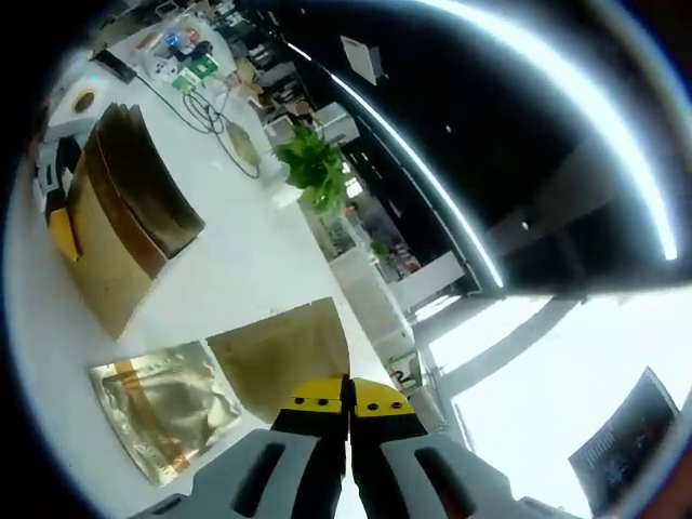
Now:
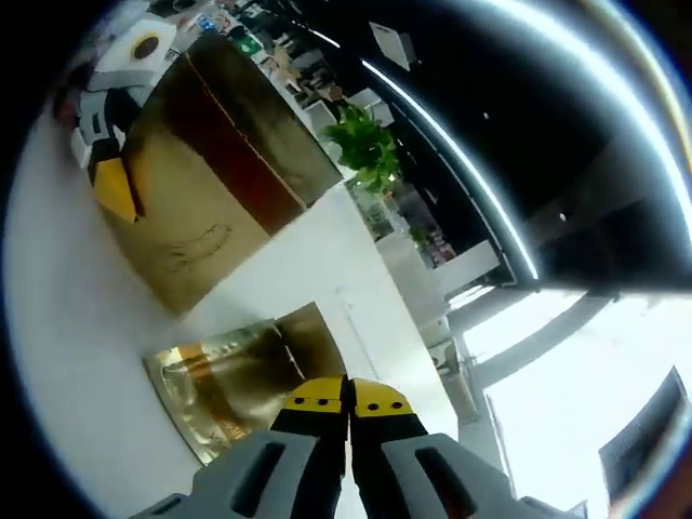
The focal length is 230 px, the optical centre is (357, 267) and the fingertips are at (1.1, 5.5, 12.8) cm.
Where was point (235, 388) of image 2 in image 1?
[161, 402]
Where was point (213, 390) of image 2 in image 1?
[142, 403]
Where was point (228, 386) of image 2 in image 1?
[155, 400]
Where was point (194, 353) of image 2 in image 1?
[127, 368]
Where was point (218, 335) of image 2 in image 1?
[148, 354]
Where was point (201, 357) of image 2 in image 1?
[132, 373]
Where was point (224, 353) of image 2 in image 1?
[151, 370]
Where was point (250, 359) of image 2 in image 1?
[174, 377]
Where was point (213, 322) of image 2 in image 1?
[143, 342]
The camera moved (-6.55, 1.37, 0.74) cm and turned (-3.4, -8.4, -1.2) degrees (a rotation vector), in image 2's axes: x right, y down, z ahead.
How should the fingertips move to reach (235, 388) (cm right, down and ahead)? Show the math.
Same point in image 1: (161, 402)
Lens distortion: too large to triangulate
Depth by eye ~ 15.3 cm
Right of the camera ~ -10.2 cm
Down from the camera ~ 10.2 cm
Offset = (right, down, depth) - fingertips = (-10.2, 10.2, 15.3) - (1.1, 5.5, 12.8) = (-11.3, 4.7, 2.5) cm
Would the fingertips close on that exact spot? no
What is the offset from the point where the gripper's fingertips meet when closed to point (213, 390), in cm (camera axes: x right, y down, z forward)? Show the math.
Same point in image 1: (142, 403)
Lens distortion: too large to triangulate
Depth by eye ~ 13.3 cm
Right of the camera ~ -11.1 cm
Down from the camera ~ 9.6 cm
Offset = (right, down, depth) - fingertips = (-11.1, 9.6, 13.3) - (1.1, 5.5, 12.8) = (-12.2, 4.1, 0.5) cm
Would the fingertips close on that exact spot? no
